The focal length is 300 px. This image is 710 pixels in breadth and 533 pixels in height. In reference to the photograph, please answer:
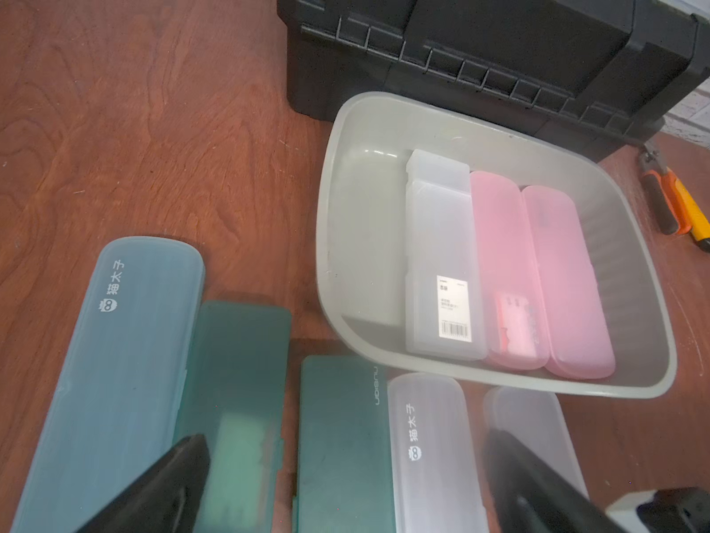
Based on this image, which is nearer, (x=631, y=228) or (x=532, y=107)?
(x=532, y=107)

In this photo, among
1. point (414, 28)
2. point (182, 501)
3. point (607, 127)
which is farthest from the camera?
point (607, 127)

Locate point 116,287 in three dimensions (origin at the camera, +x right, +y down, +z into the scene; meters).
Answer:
(-0.177, 0.014, 0.217)

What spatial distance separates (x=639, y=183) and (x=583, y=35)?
13.69 inches

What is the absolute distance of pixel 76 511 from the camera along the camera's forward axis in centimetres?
16.9

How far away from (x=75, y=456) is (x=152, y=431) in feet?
0.14

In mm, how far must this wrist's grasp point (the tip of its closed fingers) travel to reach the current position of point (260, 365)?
142

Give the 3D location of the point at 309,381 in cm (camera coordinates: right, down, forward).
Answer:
(-3.5, 8.2, 22.2)

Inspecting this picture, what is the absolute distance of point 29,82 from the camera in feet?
0.92

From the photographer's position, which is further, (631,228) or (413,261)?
(631,228)

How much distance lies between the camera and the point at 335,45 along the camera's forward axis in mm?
267

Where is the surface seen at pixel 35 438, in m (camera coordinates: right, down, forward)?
(-0.210, 0.106, 0.188)

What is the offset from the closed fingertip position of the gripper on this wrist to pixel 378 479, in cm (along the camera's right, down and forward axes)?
(1.8, 8.9, 11.6)

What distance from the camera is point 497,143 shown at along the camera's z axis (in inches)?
13.74

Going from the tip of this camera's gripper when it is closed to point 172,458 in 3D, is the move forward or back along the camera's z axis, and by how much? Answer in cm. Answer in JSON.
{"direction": "back", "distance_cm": 1.8}

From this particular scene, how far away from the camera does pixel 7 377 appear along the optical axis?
0.20 metres

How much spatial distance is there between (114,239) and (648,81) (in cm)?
50.2

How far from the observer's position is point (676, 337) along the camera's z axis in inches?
14.93

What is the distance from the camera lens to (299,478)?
19.8cm

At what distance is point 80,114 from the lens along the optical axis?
282mm

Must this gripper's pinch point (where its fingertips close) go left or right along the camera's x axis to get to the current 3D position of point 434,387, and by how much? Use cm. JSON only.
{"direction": "right", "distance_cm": 6.9}

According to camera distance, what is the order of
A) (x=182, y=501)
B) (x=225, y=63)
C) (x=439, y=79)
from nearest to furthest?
(x=182, y=501)
(x=439, y=79)
(x=225, y=63)

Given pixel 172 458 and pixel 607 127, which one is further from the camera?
pixel 607 127

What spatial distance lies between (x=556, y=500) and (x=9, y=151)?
0.41 m

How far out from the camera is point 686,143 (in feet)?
1.93

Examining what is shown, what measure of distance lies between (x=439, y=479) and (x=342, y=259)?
189 mm
